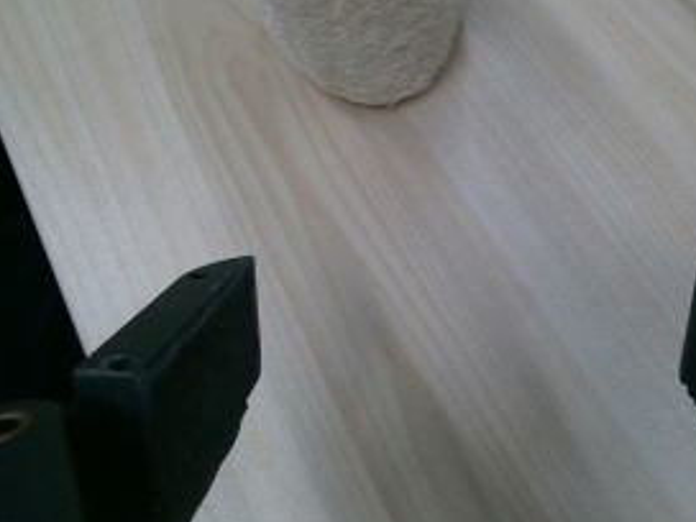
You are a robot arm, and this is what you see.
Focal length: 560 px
shallower of the spot at pixel (121, 316) and the spot at pixel (21, 239)	the spot at pixel (121, 316)
farther from camera (the spot at pixel (172, 113) vs the spot at pixel (277, 395))	the spot at pixel (172, 113)
front-most of the spot at pixel (403, 477), the spot at pixel (374, 188)	the spot at pixel (403, 477)
the spot at pixel (497, 477) depth value	13.1 cm
range the spot at pixel (374, 188) to the spot at pixel (172, 113)	6.6 cm
